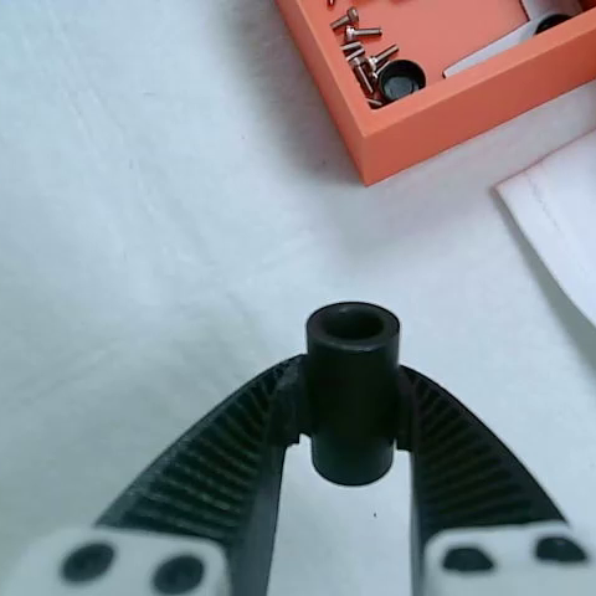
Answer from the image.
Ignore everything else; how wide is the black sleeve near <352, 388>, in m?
0.021 m.

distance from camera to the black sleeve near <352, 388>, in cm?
12.1 cm.

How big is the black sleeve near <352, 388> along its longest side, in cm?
4.4 cm.

